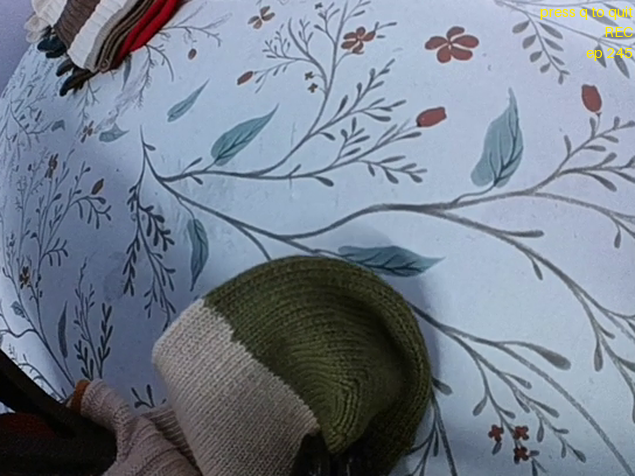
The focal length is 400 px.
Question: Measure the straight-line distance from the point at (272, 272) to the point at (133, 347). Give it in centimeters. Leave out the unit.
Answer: 8.7

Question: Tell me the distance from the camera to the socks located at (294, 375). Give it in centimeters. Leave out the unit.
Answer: 8.9

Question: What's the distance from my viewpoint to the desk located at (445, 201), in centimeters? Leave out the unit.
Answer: 10.4

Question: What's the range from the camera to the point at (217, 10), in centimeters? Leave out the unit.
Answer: 18.4

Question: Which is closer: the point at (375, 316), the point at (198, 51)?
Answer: point at (375, 316)

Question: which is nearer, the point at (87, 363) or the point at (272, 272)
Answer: point at (272, 272)

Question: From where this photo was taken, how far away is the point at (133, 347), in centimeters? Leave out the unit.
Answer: 14.5

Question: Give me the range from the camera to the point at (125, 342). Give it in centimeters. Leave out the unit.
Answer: 14.8

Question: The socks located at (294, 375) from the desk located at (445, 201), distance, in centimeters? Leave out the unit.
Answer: 6.0

